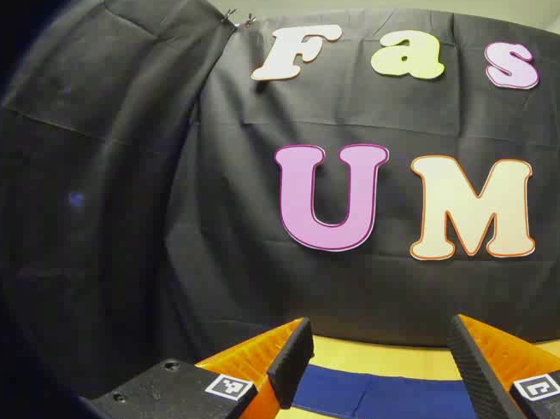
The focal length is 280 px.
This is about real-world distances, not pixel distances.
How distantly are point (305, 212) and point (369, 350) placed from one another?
0.475 meters

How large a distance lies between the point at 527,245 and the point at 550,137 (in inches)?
14.15

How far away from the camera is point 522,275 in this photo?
18.27 inches

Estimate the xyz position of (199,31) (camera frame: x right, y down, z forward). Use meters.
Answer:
(-0.418, -0.775, 0.859)

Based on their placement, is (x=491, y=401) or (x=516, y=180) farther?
(x=516, y=180)

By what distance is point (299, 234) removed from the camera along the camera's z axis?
69.8cm

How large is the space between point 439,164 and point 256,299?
677 mm

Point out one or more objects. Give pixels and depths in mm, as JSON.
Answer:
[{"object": "worktop", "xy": [386, 358], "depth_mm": 589}, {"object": "jeans", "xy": [386, 403], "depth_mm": 391}]

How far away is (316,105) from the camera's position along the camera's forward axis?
0.705 meters

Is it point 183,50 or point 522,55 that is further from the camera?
point 183,50

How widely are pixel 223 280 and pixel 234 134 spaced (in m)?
0.504

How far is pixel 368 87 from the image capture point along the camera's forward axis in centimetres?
65.0

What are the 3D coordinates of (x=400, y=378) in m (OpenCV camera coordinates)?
(0.227, 0.445, 0.469)

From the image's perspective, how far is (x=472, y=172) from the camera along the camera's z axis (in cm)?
52.7

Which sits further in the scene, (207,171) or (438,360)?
(207,171)

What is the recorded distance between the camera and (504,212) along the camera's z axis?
49.1 cm

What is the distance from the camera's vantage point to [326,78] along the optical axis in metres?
0.704

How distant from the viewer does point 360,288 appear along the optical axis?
642 millimetres
